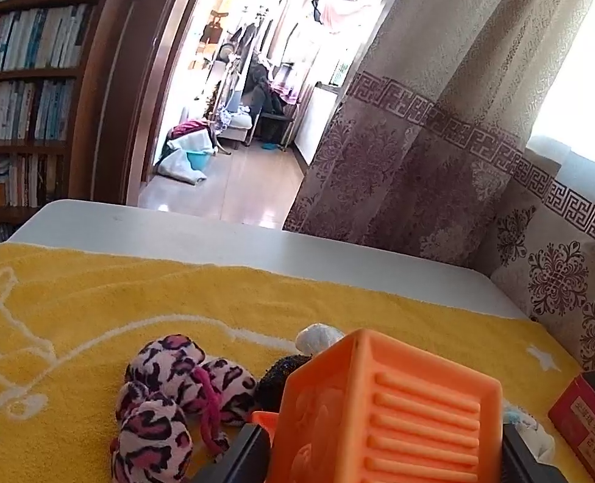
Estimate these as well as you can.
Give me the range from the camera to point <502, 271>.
I'd estimate 24.5 in.
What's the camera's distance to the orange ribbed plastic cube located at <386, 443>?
Roughly 2.9 in.
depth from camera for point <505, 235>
Close to 26.1 in.
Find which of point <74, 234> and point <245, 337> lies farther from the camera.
Point <74, 234> lies farther out.
